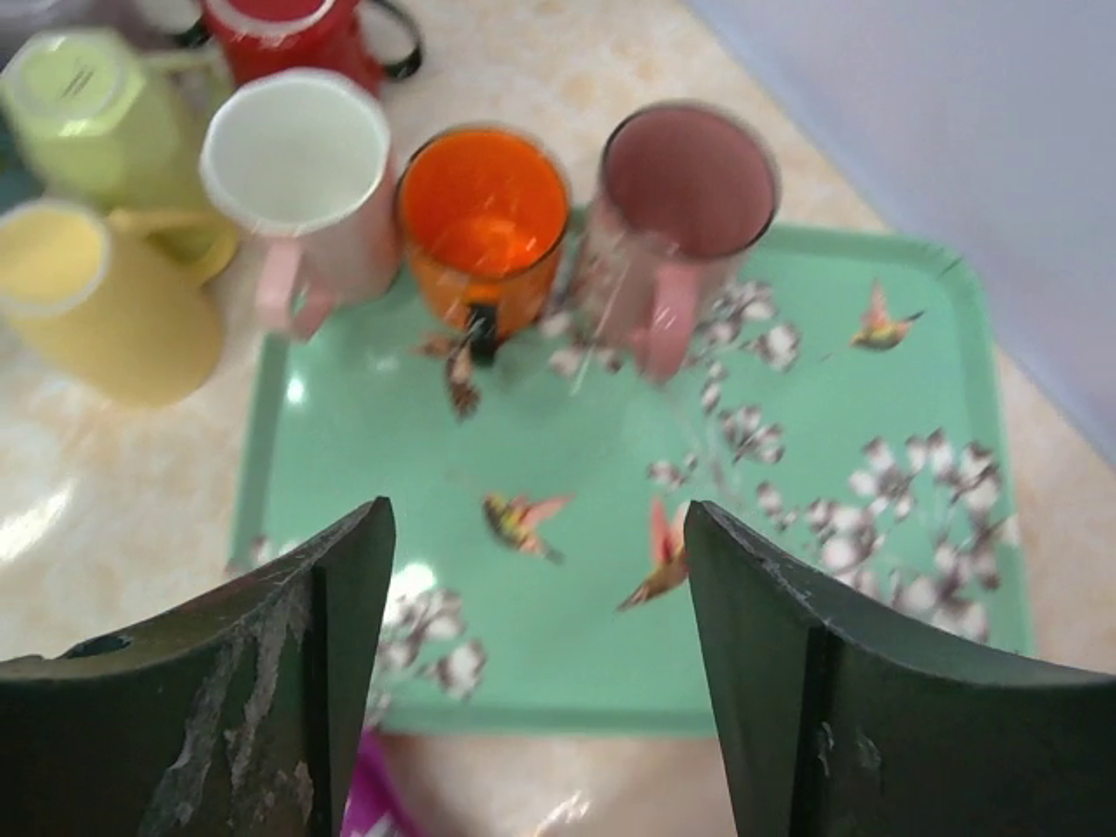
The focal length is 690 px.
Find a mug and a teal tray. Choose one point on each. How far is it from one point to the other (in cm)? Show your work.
Mug: at (297, 149), depth ≈ 33.8 cm
Teal tray: at (862, 452), depth ≈ 42.1 cm
Difference across the image ≈ 35.4 cm
Depth difference = 42.1 − 33.8 = 8.3 cm
Distance = √(difference across the image² + depth difference²) = √(35.4² + 8.3²) = 36.4 cm
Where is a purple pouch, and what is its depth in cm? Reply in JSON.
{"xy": [374, 811], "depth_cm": 29.3}
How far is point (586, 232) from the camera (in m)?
0.345
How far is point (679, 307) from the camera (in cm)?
30.9
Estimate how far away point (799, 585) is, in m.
0.097
